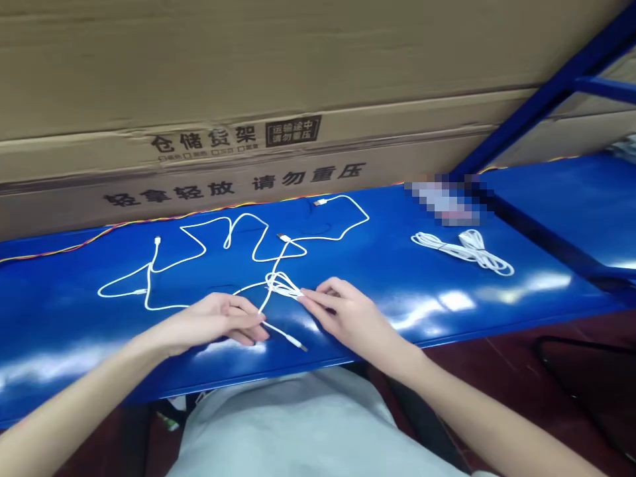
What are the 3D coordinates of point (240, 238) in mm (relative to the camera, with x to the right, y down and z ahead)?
(-151, 0, 385)

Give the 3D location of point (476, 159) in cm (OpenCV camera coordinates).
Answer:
(30.3, -21.2, 52.7)

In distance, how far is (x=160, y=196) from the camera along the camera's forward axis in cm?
33.2

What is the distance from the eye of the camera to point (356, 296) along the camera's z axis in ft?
0.979

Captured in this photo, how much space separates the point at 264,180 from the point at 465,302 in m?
0.425

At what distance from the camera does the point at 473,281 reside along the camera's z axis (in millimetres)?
433

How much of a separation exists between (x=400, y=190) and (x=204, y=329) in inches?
21.54

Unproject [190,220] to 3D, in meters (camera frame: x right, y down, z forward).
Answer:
(-0.268, -0.051, 0.392)

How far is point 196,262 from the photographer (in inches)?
13.29

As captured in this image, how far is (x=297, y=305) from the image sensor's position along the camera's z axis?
0.330 metres

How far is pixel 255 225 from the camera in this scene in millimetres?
411

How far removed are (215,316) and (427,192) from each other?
1.752 ft

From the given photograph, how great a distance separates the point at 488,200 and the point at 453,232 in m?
0.191

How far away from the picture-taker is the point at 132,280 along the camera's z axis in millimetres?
299

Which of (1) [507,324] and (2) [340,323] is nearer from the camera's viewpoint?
(2) [340,323]

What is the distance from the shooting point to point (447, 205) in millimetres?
524

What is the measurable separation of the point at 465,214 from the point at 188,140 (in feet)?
1.746

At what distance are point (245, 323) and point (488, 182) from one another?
67.0 centimetres

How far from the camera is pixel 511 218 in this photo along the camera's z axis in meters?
0.586

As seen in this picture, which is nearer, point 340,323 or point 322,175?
point 340,323
